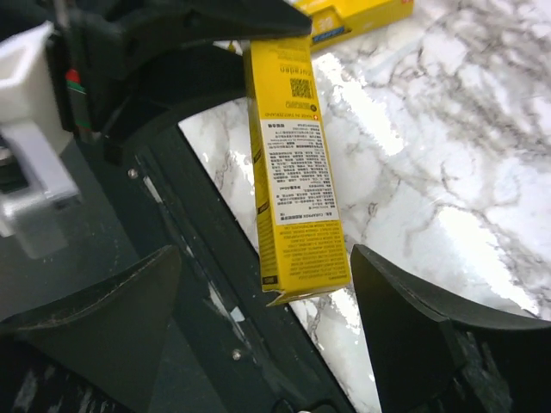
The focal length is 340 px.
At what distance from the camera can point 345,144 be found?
1.095ft

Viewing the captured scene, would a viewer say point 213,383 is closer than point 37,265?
Yes

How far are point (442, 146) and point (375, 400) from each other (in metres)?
0.249

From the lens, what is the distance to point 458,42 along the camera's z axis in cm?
30.5

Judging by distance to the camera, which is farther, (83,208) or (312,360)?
(83,208)

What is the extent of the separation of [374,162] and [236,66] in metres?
0.171

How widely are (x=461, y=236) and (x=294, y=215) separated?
21.7cm

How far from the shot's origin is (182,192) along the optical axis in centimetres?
38.6

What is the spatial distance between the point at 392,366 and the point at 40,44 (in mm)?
160

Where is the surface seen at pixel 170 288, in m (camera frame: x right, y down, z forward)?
(-0.043, 0.032, 0.135)

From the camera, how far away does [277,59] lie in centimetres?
17.9

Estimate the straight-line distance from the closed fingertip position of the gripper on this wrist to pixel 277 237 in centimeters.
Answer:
0.9

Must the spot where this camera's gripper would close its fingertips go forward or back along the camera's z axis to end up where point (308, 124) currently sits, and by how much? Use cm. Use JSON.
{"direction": "forward", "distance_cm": 2.5}

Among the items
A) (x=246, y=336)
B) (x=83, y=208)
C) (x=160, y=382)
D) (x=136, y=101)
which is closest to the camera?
(x=136, y=101)

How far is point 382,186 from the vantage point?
0.323 metres

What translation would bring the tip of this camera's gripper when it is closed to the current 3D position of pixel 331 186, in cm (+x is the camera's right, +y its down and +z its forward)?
(3.3, -3.0, 1.7)

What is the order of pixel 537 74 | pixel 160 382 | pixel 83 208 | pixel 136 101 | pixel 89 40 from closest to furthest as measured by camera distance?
1. pixel 89 40
2. pixel 136 101
3. pixel 537 74
4. pixel 160 382
5. pixel 83 208

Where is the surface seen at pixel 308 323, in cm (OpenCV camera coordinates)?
(3.1, 11.6, 34.2)

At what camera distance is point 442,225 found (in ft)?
1.010

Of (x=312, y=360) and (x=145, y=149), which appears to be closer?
(x=312, y=360)

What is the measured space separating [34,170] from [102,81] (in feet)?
0.178

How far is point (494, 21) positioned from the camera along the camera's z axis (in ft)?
0.975

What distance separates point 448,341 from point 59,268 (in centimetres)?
48.9

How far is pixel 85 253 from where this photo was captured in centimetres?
42.2

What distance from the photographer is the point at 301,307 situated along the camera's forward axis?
344 mm

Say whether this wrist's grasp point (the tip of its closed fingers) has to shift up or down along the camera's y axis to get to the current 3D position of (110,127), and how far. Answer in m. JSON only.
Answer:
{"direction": "up", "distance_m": 0.059}

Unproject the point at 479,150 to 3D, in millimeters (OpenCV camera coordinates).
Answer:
(181, -52, 299)
